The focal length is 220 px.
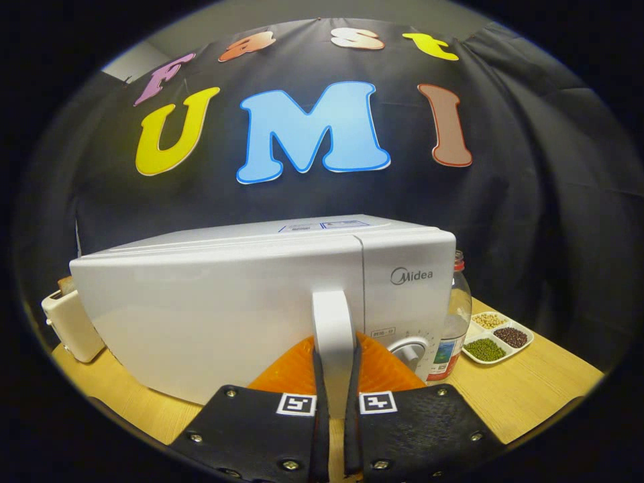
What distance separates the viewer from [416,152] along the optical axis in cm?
45.0

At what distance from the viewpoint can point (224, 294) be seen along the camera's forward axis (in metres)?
0.122

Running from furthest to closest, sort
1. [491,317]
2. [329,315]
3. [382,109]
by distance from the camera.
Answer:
1. [382,109]
2. [491,317]
3. [329,315]

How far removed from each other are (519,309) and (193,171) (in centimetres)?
105.4

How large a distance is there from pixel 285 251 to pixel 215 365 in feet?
0.399

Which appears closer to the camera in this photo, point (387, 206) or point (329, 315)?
point (329, 315)

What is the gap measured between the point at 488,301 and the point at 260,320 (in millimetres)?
677

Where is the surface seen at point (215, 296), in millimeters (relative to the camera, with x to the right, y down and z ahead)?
(-67, 39, 122)

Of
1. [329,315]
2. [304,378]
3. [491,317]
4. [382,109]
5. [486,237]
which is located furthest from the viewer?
[486,237]

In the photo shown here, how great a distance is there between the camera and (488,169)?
1.479ft

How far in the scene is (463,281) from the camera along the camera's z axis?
18.4 cm

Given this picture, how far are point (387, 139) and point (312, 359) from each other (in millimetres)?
511

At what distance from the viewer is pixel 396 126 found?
1.438ft

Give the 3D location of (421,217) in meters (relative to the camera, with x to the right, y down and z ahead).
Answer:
(0.234, -0.069, 0.480)

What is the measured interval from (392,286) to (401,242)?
0.032 meters

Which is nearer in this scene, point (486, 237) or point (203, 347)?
point (203, 347)

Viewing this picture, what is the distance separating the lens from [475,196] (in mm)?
468

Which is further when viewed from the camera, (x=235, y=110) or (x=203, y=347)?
(x=235, y=110)

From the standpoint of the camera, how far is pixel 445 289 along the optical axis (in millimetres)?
133

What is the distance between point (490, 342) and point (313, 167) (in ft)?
1.724

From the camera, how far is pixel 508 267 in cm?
46.7

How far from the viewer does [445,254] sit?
0.129m

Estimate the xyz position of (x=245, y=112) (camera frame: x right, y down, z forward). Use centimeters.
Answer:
(-20.2, -37.7, 44.3)
